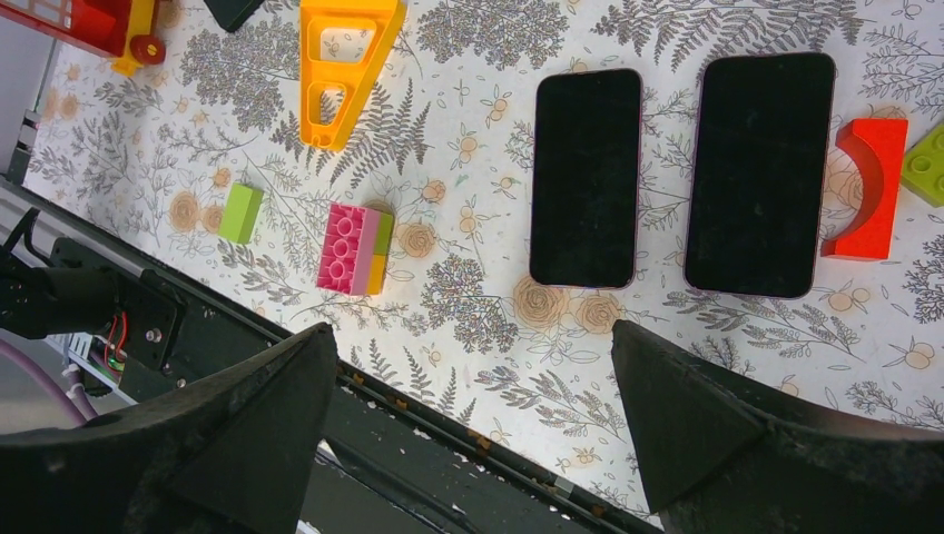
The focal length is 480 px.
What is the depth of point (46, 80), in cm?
57.5
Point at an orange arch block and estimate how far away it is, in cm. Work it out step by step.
Position in the image: (869, 139)
Edge pixels: (855, 259), (873, 119)
Apparent size = √((873 - 855)² + (259 - 119)²) = 141 px
Actual size ≈ 7.6 cm
Distance = focal length · actual size / apparent size = 480 · 7.6 / 141 = 25.9 cm
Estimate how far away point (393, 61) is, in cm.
38.9
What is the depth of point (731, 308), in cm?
29.9
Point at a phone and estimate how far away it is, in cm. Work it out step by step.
Position in the image: (761, 144)
Edge pixels: (746, 294), (770, 57)
Apparent size = √((770 - 746)² + (294 - 57)²) = 238 px
Actual size ≈ 14.4 cm
Distance = focal length · actual size / apparent size = 480 · 14.4 / 238 = 29.0 cm
